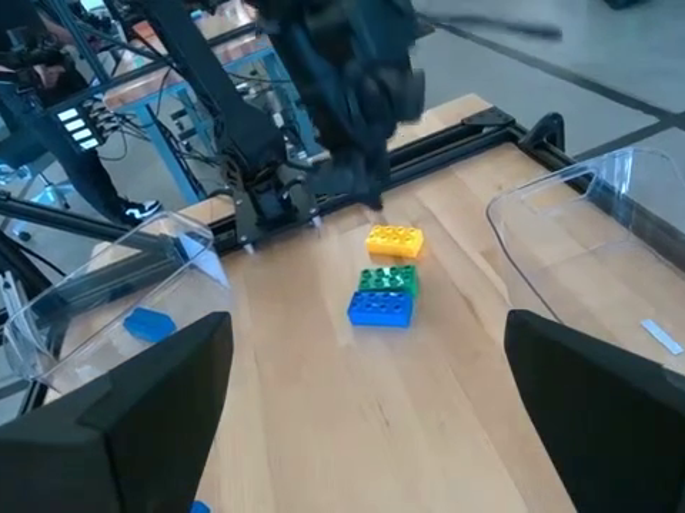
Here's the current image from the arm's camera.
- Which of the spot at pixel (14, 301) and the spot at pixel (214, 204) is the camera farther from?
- The spot at pixel (214, 204).
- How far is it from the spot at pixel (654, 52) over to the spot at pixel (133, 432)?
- 319.4 cm.
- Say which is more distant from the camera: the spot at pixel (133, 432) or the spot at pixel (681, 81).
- The spot at pixel (681, 81).
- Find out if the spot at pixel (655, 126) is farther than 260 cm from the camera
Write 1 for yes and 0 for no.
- 0
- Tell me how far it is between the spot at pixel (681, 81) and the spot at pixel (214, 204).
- 243.2 cm.
